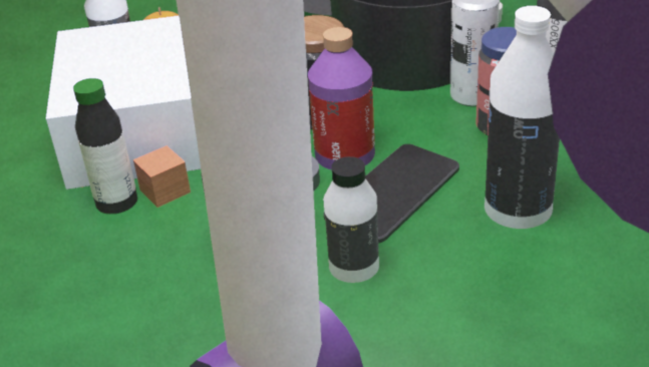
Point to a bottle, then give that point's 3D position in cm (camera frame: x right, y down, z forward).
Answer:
(341,101), at (1.8, -8.5, 96.1)

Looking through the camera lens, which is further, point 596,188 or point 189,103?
point 189,103

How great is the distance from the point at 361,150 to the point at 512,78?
8.86 inches

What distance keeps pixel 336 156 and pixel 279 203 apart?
0.495 m

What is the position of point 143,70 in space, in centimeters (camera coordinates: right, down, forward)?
(-20.1, -12.6, 103.2)

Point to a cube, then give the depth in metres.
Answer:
[161, 175], 0.968 metres

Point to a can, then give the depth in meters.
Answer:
(467,39), 1.047 meters

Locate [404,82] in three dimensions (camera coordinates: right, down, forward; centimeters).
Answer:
(9.9, -12.4, 113.4)

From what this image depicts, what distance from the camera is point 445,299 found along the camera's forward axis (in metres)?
0.846

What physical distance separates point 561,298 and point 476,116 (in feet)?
0.930

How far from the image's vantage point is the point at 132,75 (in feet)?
3.362

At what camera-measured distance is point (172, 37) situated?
1092 mm

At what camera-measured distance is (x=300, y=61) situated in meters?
0.475

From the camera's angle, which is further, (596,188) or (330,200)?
(330,200)

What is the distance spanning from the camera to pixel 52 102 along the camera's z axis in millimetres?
988

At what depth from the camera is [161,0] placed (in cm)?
139.3

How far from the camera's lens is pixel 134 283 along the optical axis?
892 mm

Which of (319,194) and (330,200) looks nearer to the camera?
(330,200)

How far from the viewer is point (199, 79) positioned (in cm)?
46.8

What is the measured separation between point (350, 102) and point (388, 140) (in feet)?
0.362
